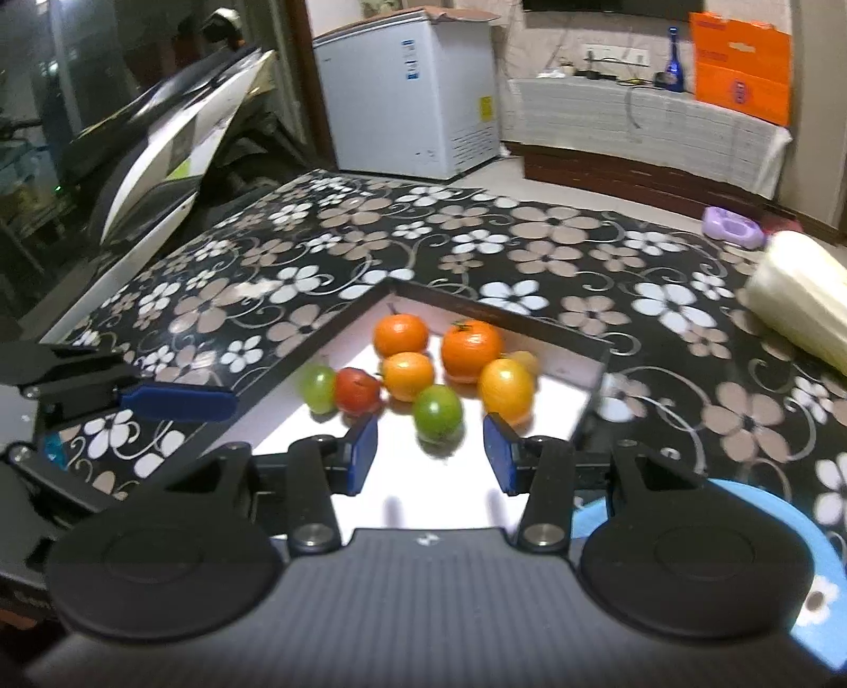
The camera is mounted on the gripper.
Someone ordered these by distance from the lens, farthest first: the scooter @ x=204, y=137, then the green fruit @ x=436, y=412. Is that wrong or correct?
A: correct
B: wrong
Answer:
A
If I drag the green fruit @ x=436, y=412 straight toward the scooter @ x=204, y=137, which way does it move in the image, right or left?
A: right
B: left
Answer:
B
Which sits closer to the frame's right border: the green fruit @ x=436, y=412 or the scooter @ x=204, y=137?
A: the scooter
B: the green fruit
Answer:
B
